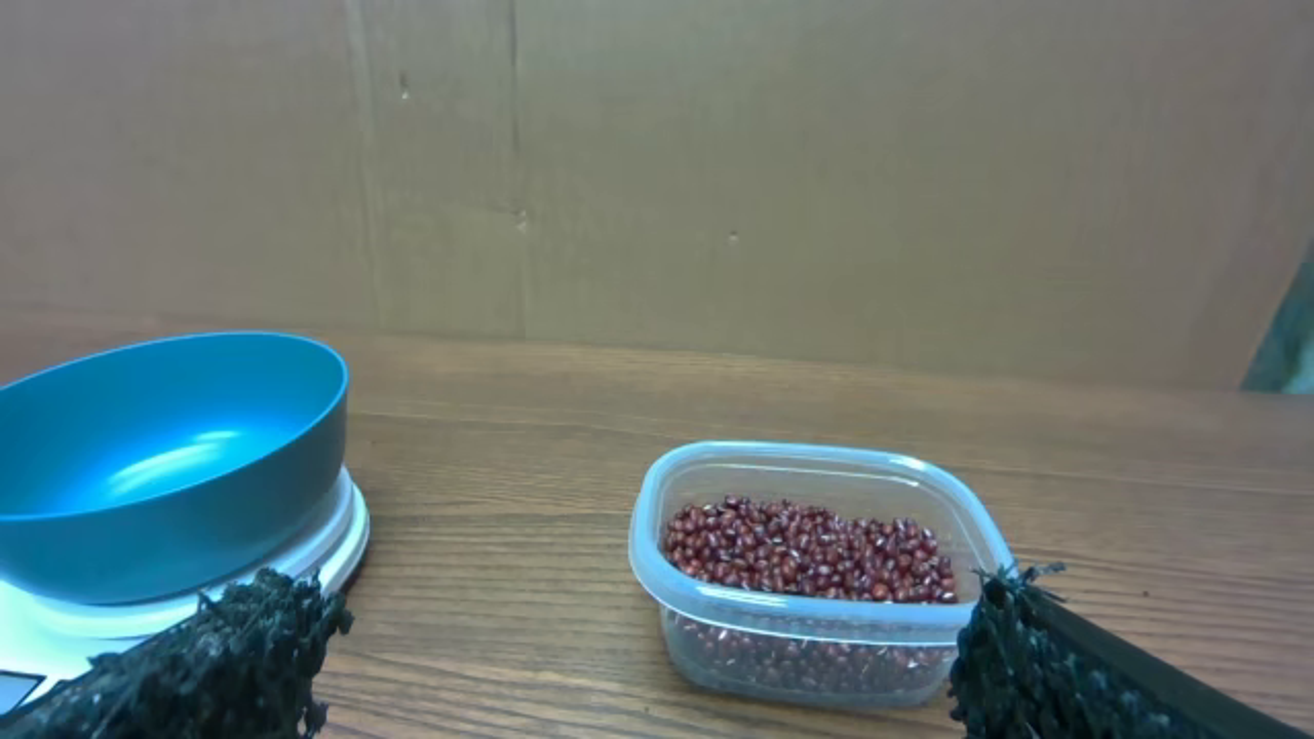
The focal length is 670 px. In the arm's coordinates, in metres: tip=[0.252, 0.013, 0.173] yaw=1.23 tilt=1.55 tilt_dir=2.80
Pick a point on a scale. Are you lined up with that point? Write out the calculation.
Scale: at (56, 633)
Where the gripper would land, going straight down: below the picture
Offset right in the picture ≈ -0.244 m
Offset up in the picture ≈ 0.129 m
Picture right, in the arm's axes = (cos(yaw), sin(yaw)) = (cos(1.23), sin(1.23)) = (0.334, 0.942)
Picture up, in the arm's axes = (-sin(yaw), cos(yaw)) = (-0.942, 0.334)
Move = offset right × picture right + offset up × picture up = -0.244 × (0.334, 0.942) + 0.129 × (-0.942, 0.334) = (-0.203, -0.187) m
Goal = tip + move = (0.252, 0.013) + (-0.203, -0.187) = (0.049, -0.174) m
Length of the move = √((-0.203)² + (-0.187)²) = 0.276 m
Lined up (within 0.02 m)? 0.276 ≥ 0.02, so no
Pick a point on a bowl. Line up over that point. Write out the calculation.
Bowl: at (175, 434)
Where the gripper would land, going straight down: below the picture
Offset right in the picture ≈ -0.267 m
Offset up in the picture ≈ 0.249 m
Picture right, in the arm's axes = (cos(yaw), sin(yaw)) = (cos(1.23), sin(1.23)) = (0.334, 0.942)
Picture up, in the arm's axes = (-sin(yaw), cos(yaw)) = (-0.942, 0.334)
Move = offset right × picture right + offset up × picture up = -0.267 × (0.334, 0.942) + 0.249 × (-0.942, 0.334) = (-0.324, -0.168) m
Goal = tip + move = (0.252, 0.013) + (-0.324, -0.168) = (-0.072, -0.155) m
Length of the move = √((-0.324)² + (-0.168)²) = 0.365 m
Lined up to begin with (within 0.02 m)? 0.365 ≥ 0.02, so no
